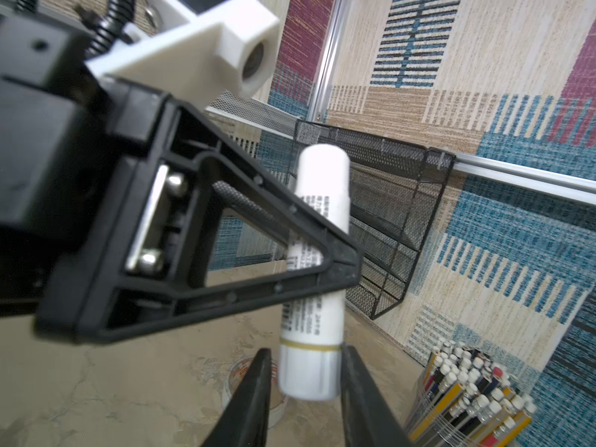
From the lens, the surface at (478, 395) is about 20.6 centimetres away.
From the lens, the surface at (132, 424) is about 29.2 centimetres away.
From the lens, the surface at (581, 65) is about 35.6 centimetres away.
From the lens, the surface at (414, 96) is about 53.5 centimetres away.
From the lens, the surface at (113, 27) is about 10.0 centimetres away.
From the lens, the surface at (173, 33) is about 9.6 centimetres away.
